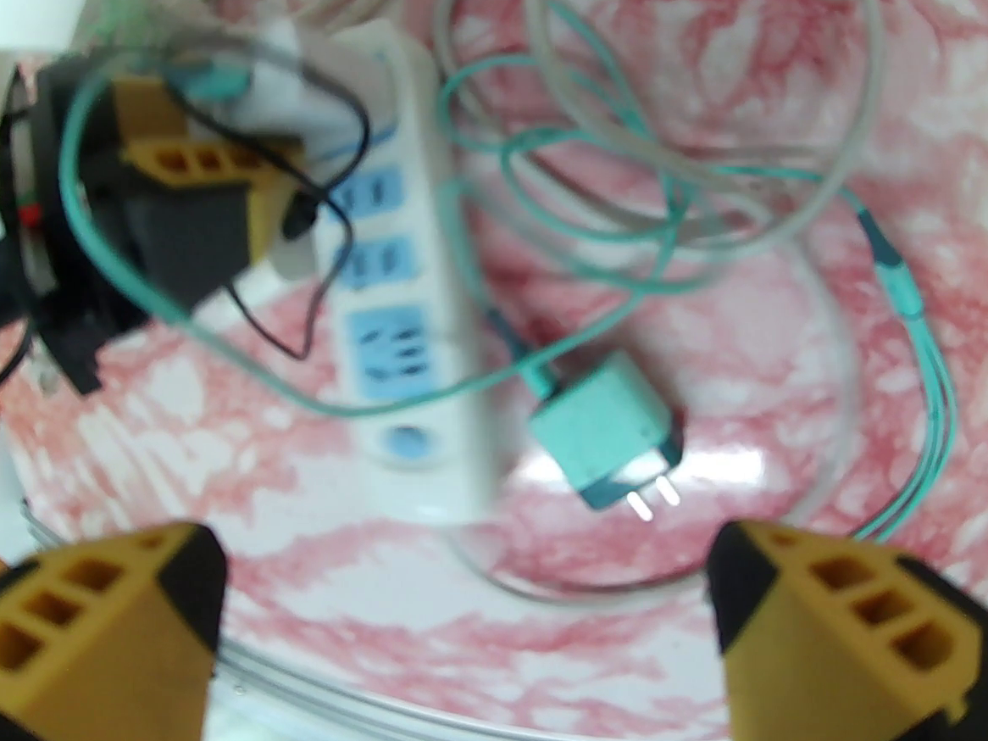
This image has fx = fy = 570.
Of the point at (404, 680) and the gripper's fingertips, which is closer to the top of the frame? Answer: The gripper's fingertips are nearer the top of the frame than the point at (404, 680).
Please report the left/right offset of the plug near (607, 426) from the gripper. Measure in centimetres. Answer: The side-to-side move that centers the gripper on the plug near (607, 426) is 4.5 cm right.
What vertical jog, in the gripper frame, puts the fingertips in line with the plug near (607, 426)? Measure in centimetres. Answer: For the arm to point straight at the plug near (607, 426), its up/down shift in the tool frame is 3.8 cm down.
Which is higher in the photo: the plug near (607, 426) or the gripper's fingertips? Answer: The plug near (607, 426) is higher in the photo.
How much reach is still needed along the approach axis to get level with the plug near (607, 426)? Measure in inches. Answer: Ignoring sideways offset, the plug near (607, 426) is ahead of the fingertips along the gripper's pointing direction by 3.3 in.
